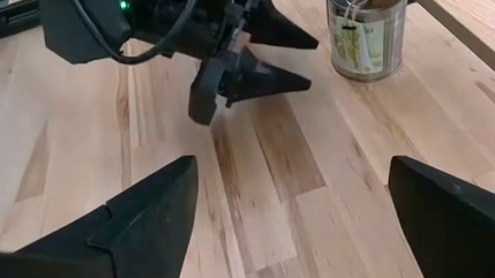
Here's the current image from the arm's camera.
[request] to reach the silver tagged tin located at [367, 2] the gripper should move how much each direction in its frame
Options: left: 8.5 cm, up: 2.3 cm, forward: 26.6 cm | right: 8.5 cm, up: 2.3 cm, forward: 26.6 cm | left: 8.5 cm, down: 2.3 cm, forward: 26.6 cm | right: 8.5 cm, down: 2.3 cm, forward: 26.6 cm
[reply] right: 8.5 cm, up: 2.3 cm, forward: 26.6 cm
